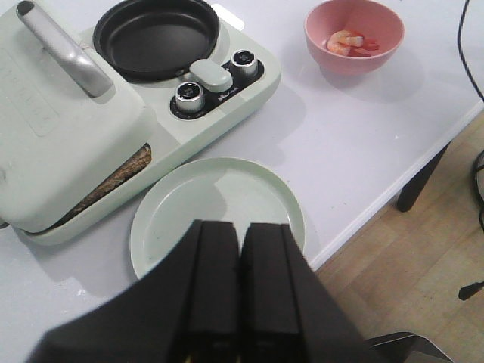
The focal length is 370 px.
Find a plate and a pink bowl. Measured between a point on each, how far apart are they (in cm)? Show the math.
Plate: pixel (228, 189), depth ≈ 43.4 cm
Pink bowl: pixel (367, 17), depth ≈ 54.7 cm
Offset across the image ≈ 31.6 cm
Depth offset = 54.7 - 43.4 = 11.3 cm
Total distance = √(offset across the image² + depth offset²) = √(31.6² + 11.3²) = 33.6 cm
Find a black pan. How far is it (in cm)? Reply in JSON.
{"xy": [150, 39], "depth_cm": 51.5}
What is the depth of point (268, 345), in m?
0.07
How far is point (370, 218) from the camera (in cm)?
41.9
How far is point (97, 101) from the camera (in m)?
0.35
